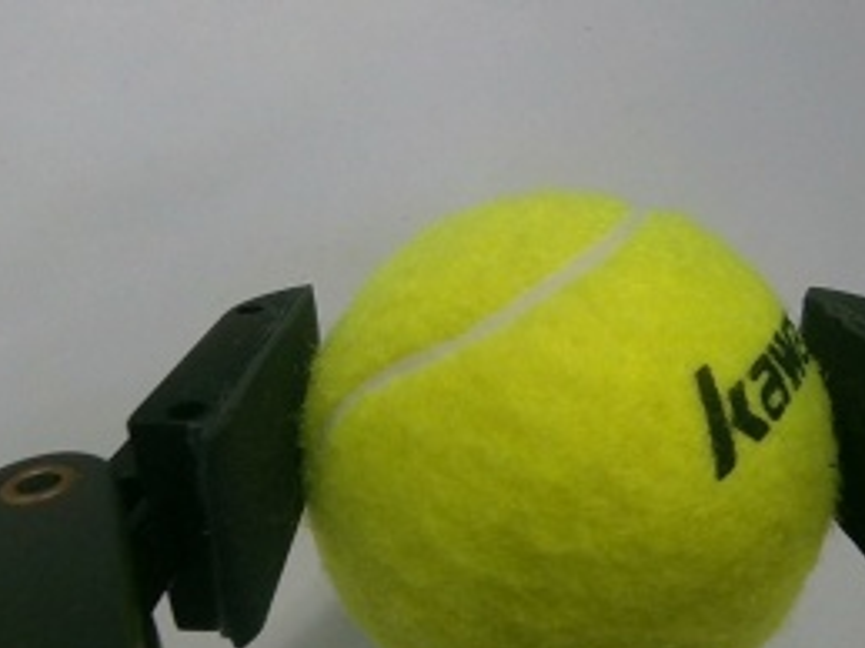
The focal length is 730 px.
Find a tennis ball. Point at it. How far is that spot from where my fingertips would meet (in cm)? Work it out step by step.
Where the fingertips would meet: at (542, 369), depth ≈ 10.8 cm
Tennis ball: at (572, 442), depth ≈ 5.9 cm
Ahead = object depth - fingertip depth = 5.9 - 10.8 = -4.9 cm
Right of the fingertips ≈ 0.0 cm
Down from the fingertips ≈ 0.8 cm
Straight-line distance = √(ahead² + right² + down²) = √((-4.9)² + 0.0² + 0.8²) = 5.0 cm
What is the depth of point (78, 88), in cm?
19.7
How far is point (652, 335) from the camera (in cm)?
6.1
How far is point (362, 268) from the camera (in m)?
0.188
